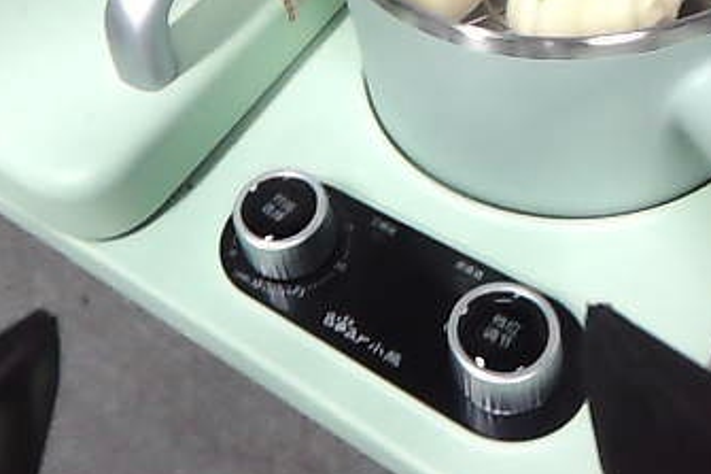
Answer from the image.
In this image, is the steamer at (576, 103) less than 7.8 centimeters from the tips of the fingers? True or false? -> False.
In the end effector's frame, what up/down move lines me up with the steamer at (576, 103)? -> Down: 2.7 centimeters.
